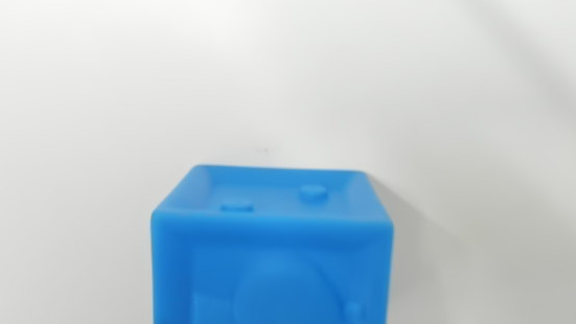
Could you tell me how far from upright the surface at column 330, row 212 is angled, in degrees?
0
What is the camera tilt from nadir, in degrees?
10
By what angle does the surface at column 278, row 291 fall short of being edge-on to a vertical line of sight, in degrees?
85
